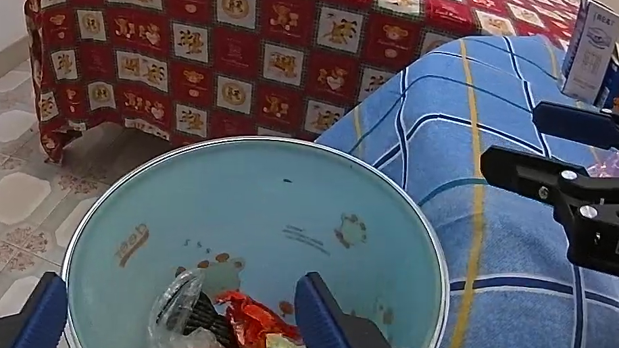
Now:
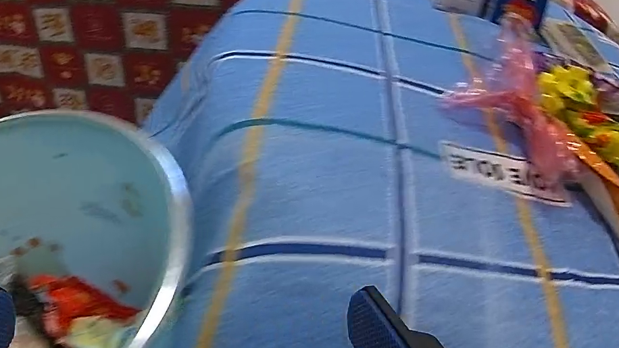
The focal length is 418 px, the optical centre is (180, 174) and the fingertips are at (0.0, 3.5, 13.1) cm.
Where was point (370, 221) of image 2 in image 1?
[562, 266]
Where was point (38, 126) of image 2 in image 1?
[273, 150]
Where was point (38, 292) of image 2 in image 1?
[220, 306]
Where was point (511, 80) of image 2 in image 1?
out of view
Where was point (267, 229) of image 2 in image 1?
[497, 266]
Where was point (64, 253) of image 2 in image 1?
[241, 271]
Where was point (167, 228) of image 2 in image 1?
[433, 259]
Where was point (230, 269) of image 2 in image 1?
[471, 295]
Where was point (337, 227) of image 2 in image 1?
[543, 268]
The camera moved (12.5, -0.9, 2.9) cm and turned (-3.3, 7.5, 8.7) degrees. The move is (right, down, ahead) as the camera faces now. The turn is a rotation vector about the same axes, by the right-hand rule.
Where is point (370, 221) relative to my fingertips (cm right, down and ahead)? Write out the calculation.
Same point in image 1: (562, 266)
Lens distortion: too large to triangulate
Depth by eye ≈ 16.9 cm
Right of the camera ≈ 8.3 cm
Down from the camera ≈ 2.0 cm
From the fingertips = (right, down, depth) − fingertips = (8.3, 2.0, 16.9) − (0.0, 3.5, 13.1) = (8.3, -1.5, 3.8) cm
Between the fingers? no
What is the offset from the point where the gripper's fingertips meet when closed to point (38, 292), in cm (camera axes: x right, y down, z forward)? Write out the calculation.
Same point in image 1: (220, 306)
Lens distortion: too large to triangulate
Depth by eye ≈ 32.3 cm
Right of the camera ≈ -11.7 cm
Down from the camera ≈ 9.8 cm
From the fingertips = (right, down, depth) − fingertips = (-11.7, 9.8, 32.3) − (0.0, 3.5, 13.1) = (-11.7, 6.3, 19.2) cm
Between the fingers? no
